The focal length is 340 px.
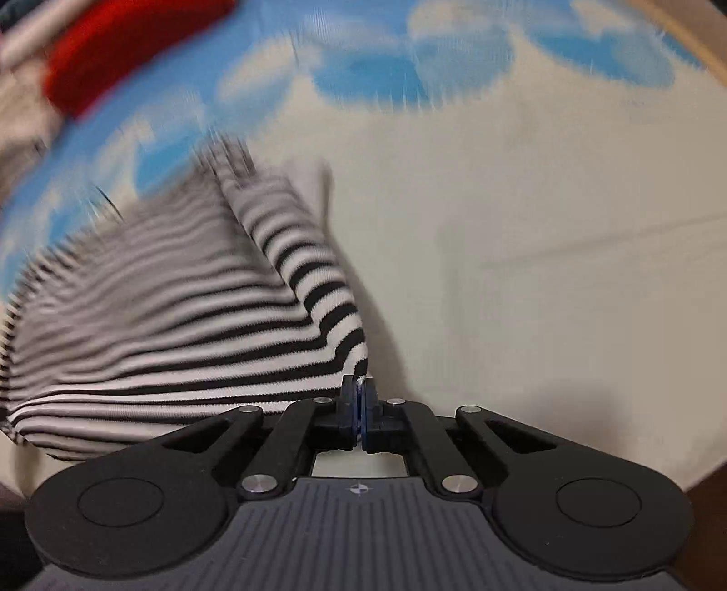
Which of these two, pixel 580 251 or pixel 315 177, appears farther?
pixel 315 177

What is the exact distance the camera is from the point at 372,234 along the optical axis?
0.270 metres

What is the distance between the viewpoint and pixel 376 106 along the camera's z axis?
1.057ft

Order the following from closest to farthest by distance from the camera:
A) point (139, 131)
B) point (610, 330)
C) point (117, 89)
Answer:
point (610, 330) → point (139, 131) → point (117, 89)

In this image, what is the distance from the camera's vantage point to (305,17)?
0.463 m

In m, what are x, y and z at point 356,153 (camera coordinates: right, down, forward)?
(-0.006, -0.145, 0.303)

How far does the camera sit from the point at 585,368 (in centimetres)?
19.7

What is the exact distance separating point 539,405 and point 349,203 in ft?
0.719

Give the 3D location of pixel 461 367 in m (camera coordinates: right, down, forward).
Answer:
(0.066, 0.041, 0.219)

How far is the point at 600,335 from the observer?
0.660 ft

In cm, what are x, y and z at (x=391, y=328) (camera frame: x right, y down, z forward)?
(2.1, 1.6, 24.1)

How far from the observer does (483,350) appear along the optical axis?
0.721ft

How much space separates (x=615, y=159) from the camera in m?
0.240

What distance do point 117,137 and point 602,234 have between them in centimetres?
78.3

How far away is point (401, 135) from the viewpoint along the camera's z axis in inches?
11.75

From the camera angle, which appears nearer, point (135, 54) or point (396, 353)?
point (396, 353)

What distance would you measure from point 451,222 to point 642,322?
0.572ft

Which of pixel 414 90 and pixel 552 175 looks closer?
pixel 552 175

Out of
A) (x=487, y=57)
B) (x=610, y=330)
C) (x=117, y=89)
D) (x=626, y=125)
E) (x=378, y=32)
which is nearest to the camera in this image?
(x=610, y=330)

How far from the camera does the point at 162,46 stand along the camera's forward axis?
0.554m

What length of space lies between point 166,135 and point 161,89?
223mm

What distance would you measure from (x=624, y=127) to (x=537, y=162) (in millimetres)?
142

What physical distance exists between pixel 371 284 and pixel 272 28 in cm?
59.0
